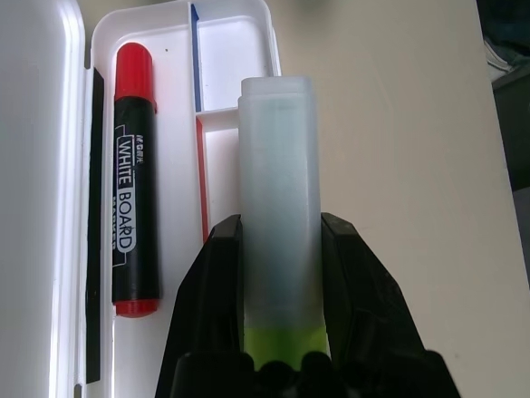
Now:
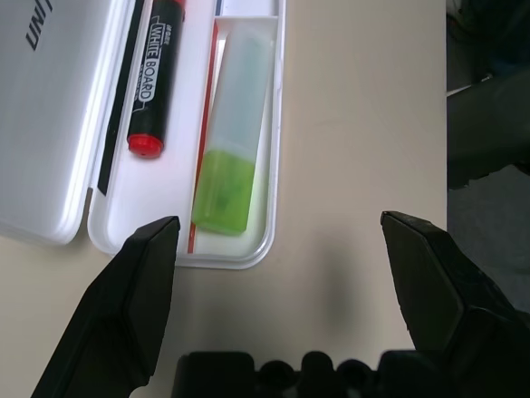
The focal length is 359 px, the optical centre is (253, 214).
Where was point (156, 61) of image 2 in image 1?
[131, 190]
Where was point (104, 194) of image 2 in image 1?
[97, 378]
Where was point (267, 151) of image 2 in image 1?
hidden
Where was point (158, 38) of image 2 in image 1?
[128, 157]
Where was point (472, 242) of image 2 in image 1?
hidden
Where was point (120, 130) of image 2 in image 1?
[102, 285]
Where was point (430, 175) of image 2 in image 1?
[500, 280]
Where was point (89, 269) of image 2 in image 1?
out of view
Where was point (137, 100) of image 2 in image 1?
[116, 249]
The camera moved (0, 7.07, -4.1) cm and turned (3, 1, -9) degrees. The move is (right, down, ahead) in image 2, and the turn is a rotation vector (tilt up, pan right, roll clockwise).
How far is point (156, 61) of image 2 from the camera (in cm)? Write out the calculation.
Same point in image 1: (131, 190)
Lens distortion: small
With the camera's turn undone = (131, 190) rotated by (-3, -1, 9) degrees = (128, 189)
Shift in y = 189 - 61 = 128 px
Pixels from centre = 189 - 214 = -25 px
Depth = (focal length · move down - pixels from centre · move ahead) / shift = (359 · 7.07 - (-25) · (-4.1)) / 128 = (2538.13 - 102.5) / 128 = 2435.63 / 128 = 19.0 cm
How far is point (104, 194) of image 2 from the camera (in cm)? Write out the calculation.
Same point in image 1: (97, 378)
Lens distortion: small
With the camera's turn undone = (97, 378) rotated by (-3, -1, 9) degrees = (60, 375)
Shift in y = 375 - 194 = 181 px
Pixels from centre = 375 - 214 = 161 px
Depth = (focal length · move down - pixels from centre · move ahead) / shift = (359 · 7.07 - 161 · (-4.1)) / 181 = (2538.13 - (-660.1)) / 181 = 3198.23 / 181 = 17.7 cm
